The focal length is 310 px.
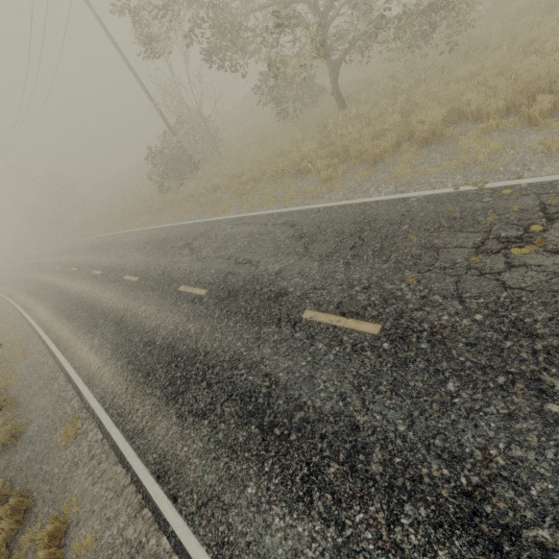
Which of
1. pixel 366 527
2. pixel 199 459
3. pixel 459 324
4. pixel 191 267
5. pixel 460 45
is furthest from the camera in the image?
pixel 460 45

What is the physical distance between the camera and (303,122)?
51.1 feet

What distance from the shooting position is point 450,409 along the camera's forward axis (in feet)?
11.2

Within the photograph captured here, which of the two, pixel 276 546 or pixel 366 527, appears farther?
pixel 276 546

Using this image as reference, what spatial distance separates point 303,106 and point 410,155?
1107cm

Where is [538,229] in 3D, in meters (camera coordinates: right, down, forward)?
(3.74, -0.73, 4.52)

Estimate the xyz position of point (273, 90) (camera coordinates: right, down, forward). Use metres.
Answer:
(-0.33, -9.62, 15.71)

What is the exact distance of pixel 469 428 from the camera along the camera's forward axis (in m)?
3.22

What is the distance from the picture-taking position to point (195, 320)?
748 cm

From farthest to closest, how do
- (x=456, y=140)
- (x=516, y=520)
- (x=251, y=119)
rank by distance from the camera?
(x=251, y=119), (x=456, y=140), (x=516, y=520)

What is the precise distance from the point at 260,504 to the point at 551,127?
849cm

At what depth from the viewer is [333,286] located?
581cm

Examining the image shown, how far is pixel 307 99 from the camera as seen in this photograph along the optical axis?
51.9 feet

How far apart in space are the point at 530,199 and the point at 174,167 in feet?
66.7

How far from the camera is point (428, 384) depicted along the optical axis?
3.72 m

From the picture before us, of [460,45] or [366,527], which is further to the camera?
[460,45]

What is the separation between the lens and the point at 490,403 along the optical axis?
328 cm

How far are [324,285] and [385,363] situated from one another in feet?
6.98

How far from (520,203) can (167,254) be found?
1089 cm

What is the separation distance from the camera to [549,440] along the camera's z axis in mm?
2858

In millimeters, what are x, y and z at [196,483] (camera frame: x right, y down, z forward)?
(-1214, 2977, 4443)

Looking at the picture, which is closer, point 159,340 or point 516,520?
point 516,520

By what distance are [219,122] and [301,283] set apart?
2809 centimetres
